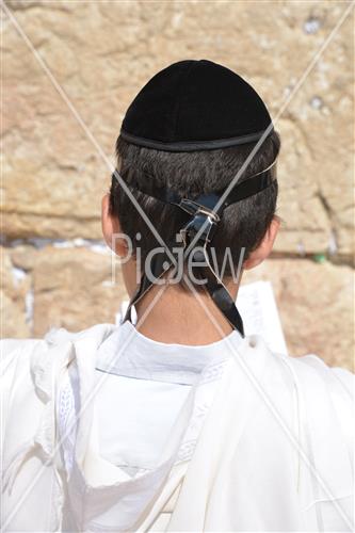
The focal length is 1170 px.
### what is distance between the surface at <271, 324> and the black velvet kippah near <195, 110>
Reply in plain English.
~1.7 ft

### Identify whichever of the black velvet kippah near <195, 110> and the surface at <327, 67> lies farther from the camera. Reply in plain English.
The surface at <327, 67> is the farther one.

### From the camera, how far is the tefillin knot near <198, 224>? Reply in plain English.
Close to 3.6 ft.

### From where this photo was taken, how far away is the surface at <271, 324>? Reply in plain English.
I'd estimate 5.1 ft.

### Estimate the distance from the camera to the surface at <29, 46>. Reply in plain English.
Approximately 5.2 ft.

